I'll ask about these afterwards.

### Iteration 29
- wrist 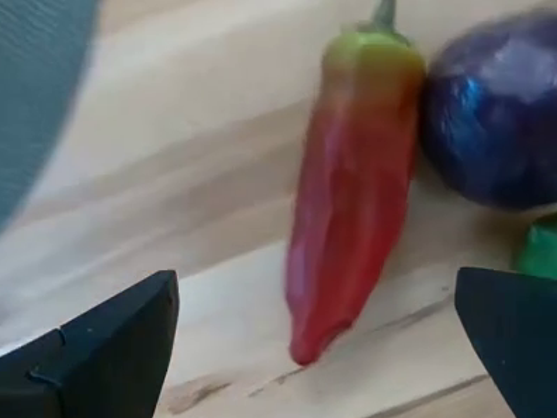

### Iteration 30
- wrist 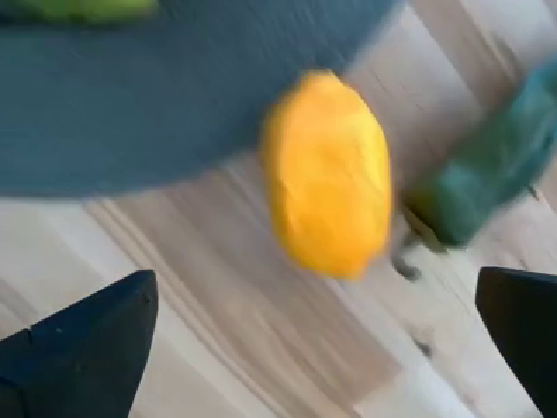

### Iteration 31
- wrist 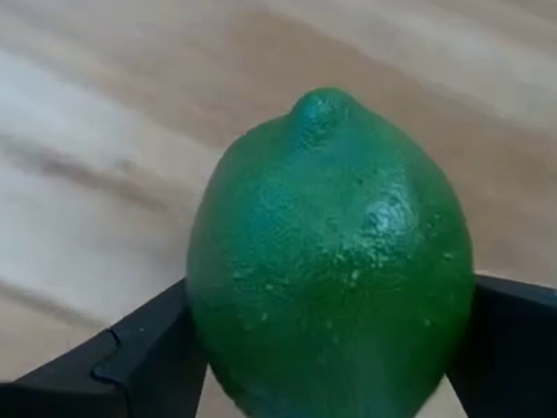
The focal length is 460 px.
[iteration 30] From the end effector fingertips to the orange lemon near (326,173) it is 5.6 centimeters.
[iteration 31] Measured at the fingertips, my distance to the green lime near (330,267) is 4.1 centimeters.
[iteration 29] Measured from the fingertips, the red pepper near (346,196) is 5.8 centimeters away.
